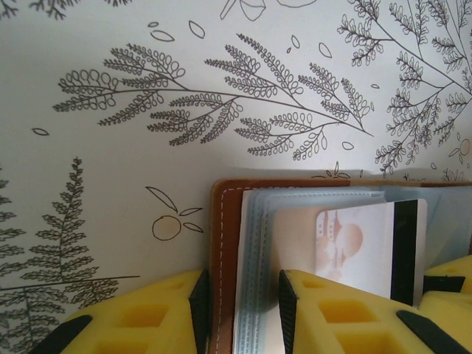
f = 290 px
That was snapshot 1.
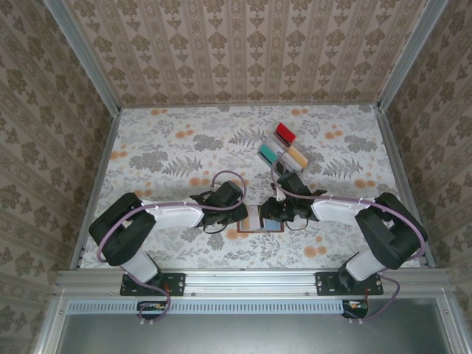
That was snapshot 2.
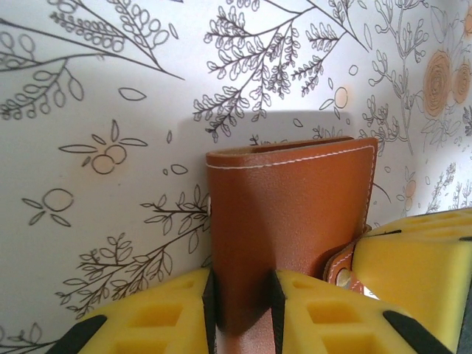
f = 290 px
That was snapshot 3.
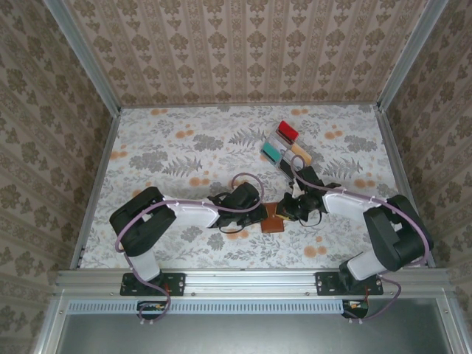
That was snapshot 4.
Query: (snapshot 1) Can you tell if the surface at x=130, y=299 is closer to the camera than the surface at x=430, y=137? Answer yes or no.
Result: Yes.
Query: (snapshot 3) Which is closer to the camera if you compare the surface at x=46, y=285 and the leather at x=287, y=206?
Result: The surface at x=46, y=285 is closer.
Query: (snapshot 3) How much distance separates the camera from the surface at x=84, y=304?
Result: 74 mm, roughly.
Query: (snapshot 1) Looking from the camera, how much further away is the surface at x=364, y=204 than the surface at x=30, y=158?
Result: 38 mm more distance.
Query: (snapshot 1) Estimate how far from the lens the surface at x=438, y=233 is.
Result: 132 mm.
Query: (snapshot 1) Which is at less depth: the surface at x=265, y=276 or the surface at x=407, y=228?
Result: That's the surface at x=265, y=276.
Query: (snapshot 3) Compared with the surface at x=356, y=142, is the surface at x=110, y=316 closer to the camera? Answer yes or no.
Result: Yes.
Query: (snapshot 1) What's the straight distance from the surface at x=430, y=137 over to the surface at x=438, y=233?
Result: Looks like 46 mm.
